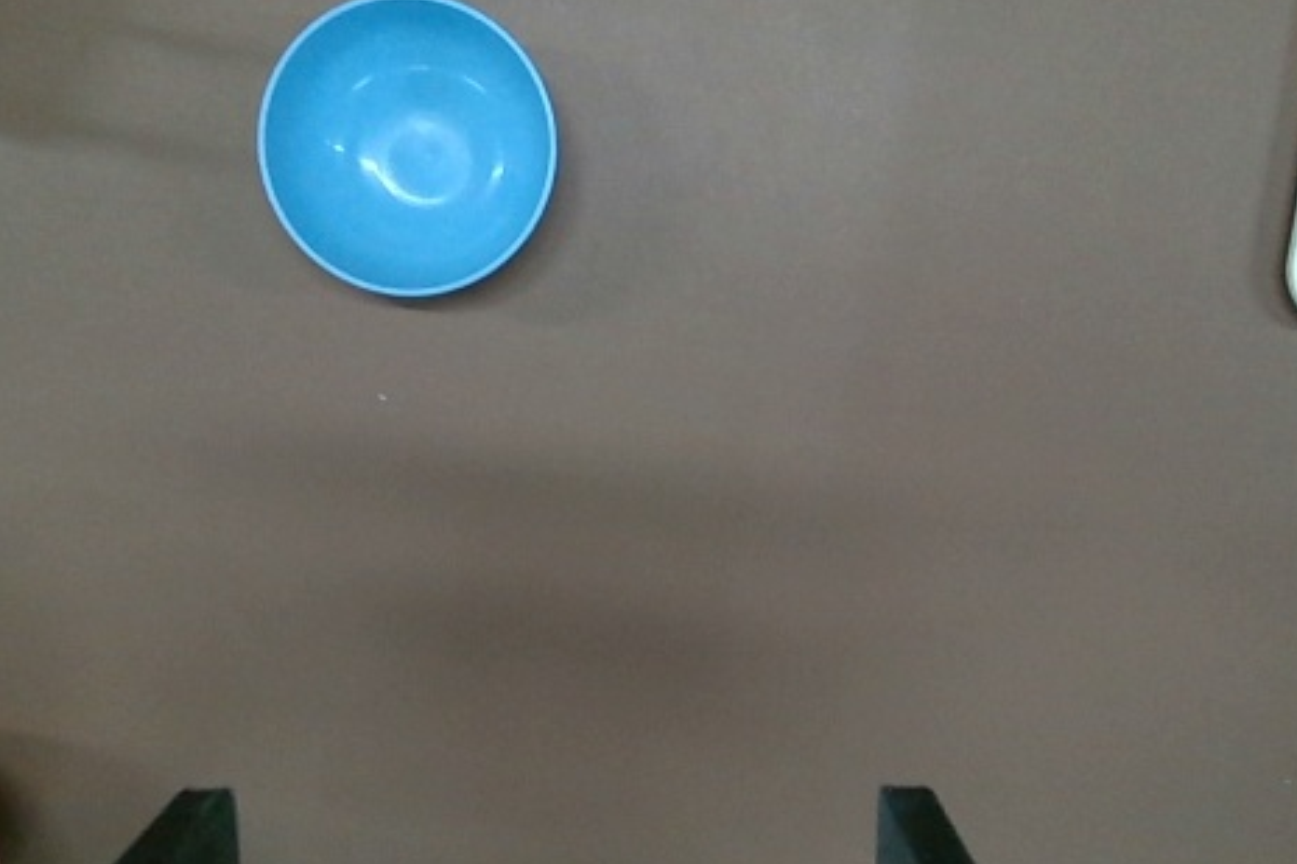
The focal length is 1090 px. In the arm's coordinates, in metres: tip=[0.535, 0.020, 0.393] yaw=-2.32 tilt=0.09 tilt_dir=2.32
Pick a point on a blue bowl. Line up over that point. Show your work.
Blue bowl: at (406, 116)
Where the gripper would land: (614, 384)
Offset right in the picture ≈ -0.096 m
Offset up in the picture ≈ 0.134 m
Picture right, in the arm's axes = (cos(yaw), sin(yaw)) = (cos(-2.32), sin(-2.32)) = (-0.681, -0.732)
Picture up, in the arm's axes = (-sin(yaw), cos(yaw)) = (0.732, -0.681)
Move = offset right × picture right + offset up × picture up = -0.096 × (-0.681, -0.732) + 0.134 × (0.732, -0.681) = (0.163, -0.021) m
New position = tip + move = (0.535, 0.020) + (0.163, -0.021) = (0.698, -0.001) m
Distance to move = √(0.163² + (-0.021)²) = 0.164 m
Lined up before the move (within 0.02 m)? 0.164 ≥ 0.02, so no
